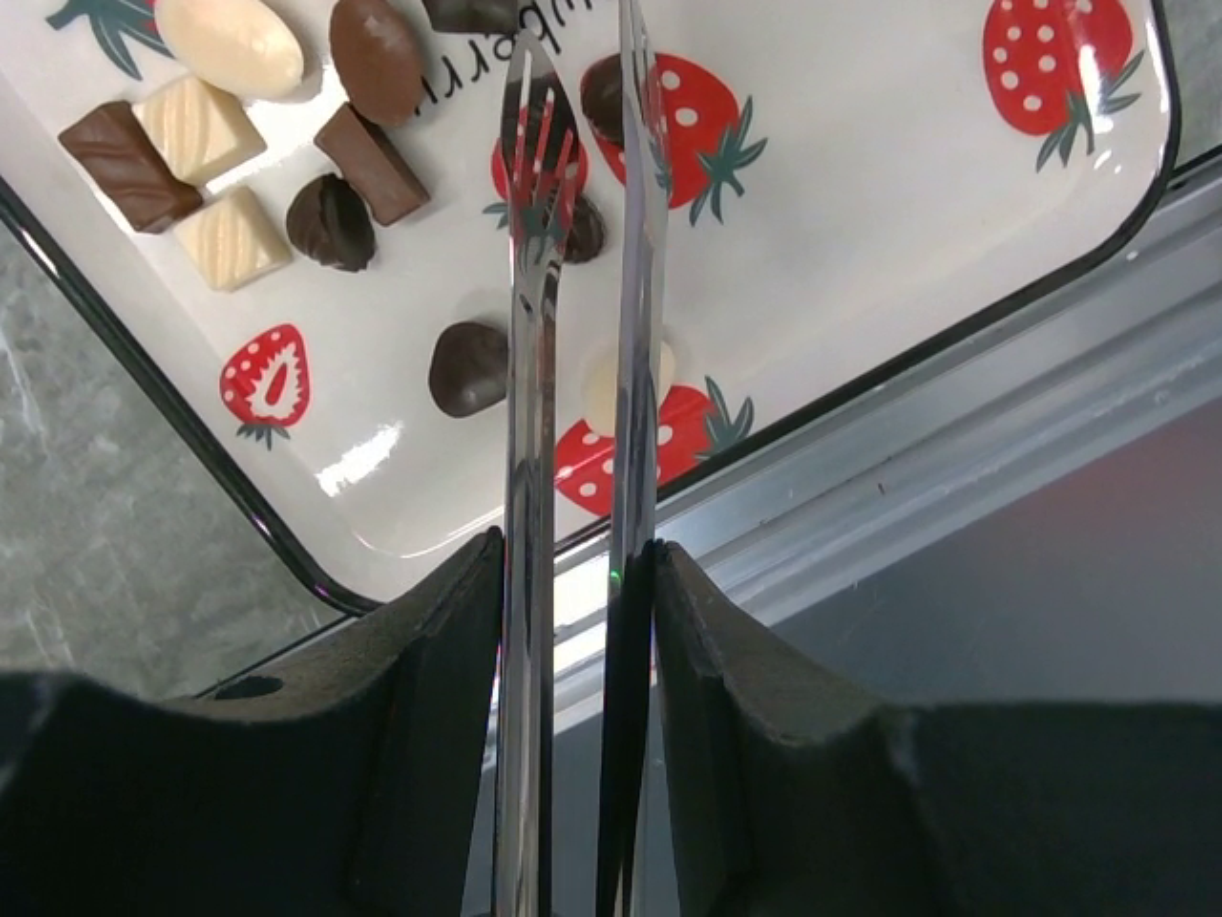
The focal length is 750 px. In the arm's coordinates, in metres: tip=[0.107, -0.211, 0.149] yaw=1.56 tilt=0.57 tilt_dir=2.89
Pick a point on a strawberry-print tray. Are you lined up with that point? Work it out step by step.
Strawberry-print tray: at (898, 170)
Going straight down, the gripper lands at: (540, 389)
Offset right in the picture ~ 0.128 m
Offset up in the picture ~ 0.078 m
Picture right, in the arm's axes = (cos(yaw), sin(yaw)) = (cos(1.56), sin(1.56)) = (0.011, 1.000)
Picture up, in the arm's axes = (-sin(yaw), cos(yaw)) = (-1.000, 0.011)
Move = offset right * picture right + offset up * picture up = 0.128 * (0.011, 1.000) + 0.078 * (-1.000, 0.011) = (-0.077, 0.129) m
New position = tip + move = (0.107, -0.211) + (-0.077, 0.129) = (0.030, -0.082) m
Distance to move = sqrt((-0.077)**2 + 0.129**2) = 0.150 m
Lined up (within 0.02 m)? 0.150 >= 0.02, so no
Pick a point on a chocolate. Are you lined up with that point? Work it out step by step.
Chocolate: at (107, 142)
Going straight down, the gripper lands at: (540, 389)
Offset right in the picture ~ -0.128 m
Offset up in the picture ~ 0.083 m
Picture right, in the arm's axes = (cos(yaw), sin(yaw)) = (cos(1.56), sin(1.56)) = (0.011, 1.000)
Picture up, in the arm's axes = (-sin(yaw), cos(yaw)) = (-1.000, 0.011)
Move = offset right * picture right + offset up * picture up = -0.128 * (0.011, 1.000) + 0.083 * (-1.000, 0.011) = (-0.084, -0.127) m
New position = tip + move = (0.107, -0.211) + (-0.084, -0.127) = (0.023, -0.338) m
Distance to move = sqrt((-0.084)**2 + (-0.127)**2) = 0.152 m
Lined up (within 0.02 m)? 0.152 >= 0.02, so no
